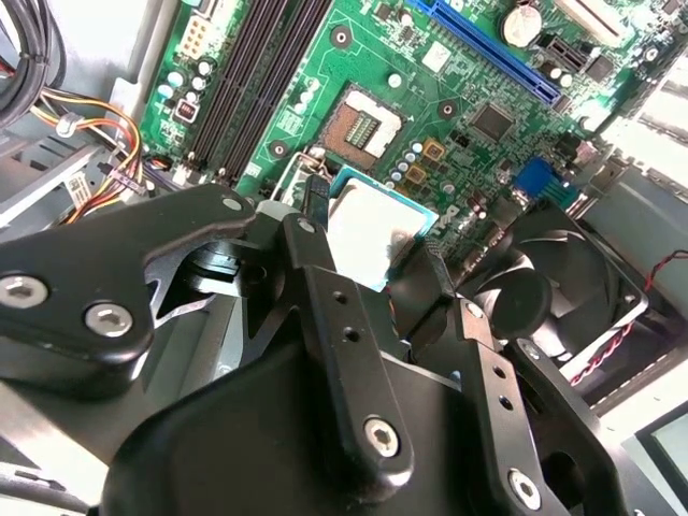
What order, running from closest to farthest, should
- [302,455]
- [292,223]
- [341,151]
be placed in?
1. [302,455]
2. [292,223]
3. [341,151]

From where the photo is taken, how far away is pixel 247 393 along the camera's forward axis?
6.6 cm

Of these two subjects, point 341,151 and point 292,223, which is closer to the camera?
point 292,223

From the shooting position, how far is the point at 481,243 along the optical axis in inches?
12.02

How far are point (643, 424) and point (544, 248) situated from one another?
0.09 metres

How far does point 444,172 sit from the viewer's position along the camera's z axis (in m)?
0.28

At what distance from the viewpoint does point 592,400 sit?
0.582ft

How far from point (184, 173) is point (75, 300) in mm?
211

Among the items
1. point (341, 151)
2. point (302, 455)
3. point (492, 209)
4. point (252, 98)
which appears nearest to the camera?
point (302, 455)

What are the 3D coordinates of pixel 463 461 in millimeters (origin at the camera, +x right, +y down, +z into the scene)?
(22, 37, 76)

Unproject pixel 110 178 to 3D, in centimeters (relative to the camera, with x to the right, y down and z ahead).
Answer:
(-12.8, -4.2, 23.3)

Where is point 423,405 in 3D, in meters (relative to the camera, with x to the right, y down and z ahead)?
(0.016, 0.029, 0.082)

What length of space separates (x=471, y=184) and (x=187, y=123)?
0.603 feet

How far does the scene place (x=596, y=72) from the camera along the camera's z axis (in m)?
0.24

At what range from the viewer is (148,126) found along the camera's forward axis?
0.846 feet

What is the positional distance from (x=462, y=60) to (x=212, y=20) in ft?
0.46

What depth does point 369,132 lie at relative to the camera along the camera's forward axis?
0.26 metres

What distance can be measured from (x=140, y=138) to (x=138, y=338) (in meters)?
0.22

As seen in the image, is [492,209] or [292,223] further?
[492,209]

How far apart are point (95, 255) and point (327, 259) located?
0.05 metres

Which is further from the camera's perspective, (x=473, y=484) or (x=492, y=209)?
(x=492, y=209)

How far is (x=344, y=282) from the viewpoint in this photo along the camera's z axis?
9.3cm

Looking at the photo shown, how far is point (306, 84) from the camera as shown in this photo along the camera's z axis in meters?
0.25
